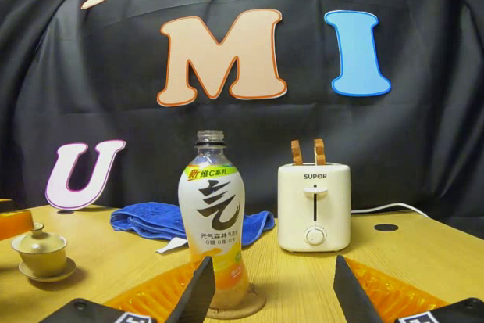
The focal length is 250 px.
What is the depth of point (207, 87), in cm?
69.1
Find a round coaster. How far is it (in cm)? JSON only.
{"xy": [252, 303], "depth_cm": 25.4}
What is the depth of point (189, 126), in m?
0.722
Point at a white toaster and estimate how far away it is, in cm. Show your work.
Location: (314, 185)
Endpoints: (277, 207), (350, 207)
Size in pixels = 350 - 277 = 73 px
Real size ≈ 13.2 cm
Depth = focal length * real size / size in pixels = 250 * 13.2 / 73 = 45.2 cm
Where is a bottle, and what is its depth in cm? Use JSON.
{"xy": [211, 184], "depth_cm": 22.1}
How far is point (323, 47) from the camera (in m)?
0.673
